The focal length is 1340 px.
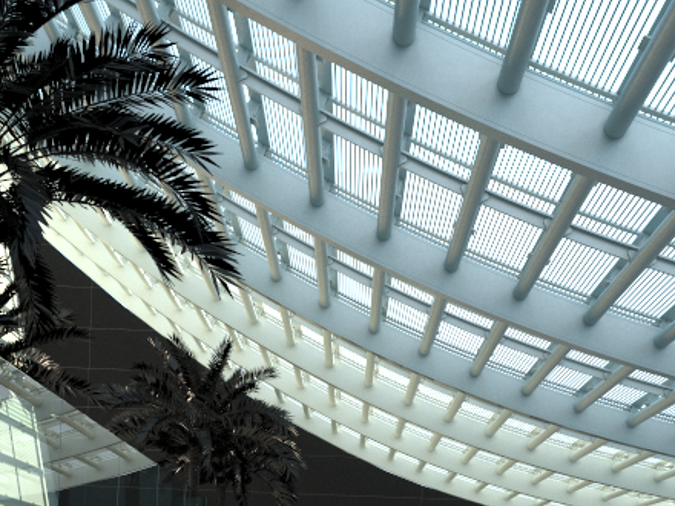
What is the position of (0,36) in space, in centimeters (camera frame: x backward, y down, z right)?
(-1247, -180, -291)

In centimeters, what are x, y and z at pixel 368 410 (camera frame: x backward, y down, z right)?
(-3321, 381, 77)

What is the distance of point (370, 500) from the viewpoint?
4142cm

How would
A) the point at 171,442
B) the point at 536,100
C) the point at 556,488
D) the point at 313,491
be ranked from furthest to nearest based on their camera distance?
the point at 313,491 > the point at 556,488 > the point at 171,442 > the point at 536,100

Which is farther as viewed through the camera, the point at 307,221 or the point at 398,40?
the point at 307,221

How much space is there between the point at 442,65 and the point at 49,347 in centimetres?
3271

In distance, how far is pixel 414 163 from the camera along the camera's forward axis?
14926mm

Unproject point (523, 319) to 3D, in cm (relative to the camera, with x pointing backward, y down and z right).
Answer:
(-1747, 84, 239)

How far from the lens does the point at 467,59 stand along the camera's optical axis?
11.8m

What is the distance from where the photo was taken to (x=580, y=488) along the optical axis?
33.3 m

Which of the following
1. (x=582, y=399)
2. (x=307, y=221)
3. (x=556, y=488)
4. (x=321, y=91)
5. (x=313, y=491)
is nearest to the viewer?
(x=321, y=91)

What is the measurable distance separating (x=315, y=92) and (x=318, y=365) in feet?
52.5

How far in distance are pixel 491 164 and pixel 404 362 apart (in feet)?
33.9

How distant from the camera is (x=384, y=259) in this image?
58.0 feet

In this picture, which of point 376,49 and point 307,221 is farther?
point 307,221

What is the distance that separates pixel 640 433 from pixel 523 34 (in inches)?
549

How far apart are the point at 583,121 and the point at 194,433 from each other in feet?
64.3

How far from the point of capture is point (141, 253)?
30.3 meters

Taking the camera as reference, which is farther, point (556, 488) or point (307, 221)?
point (556, 488)

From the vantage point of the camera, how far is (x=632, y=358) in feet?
56.9

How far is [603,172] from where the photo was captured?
456 inches

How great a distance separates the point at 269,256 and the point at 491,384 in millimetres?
4485

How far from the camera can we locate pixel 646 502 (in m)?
33.7
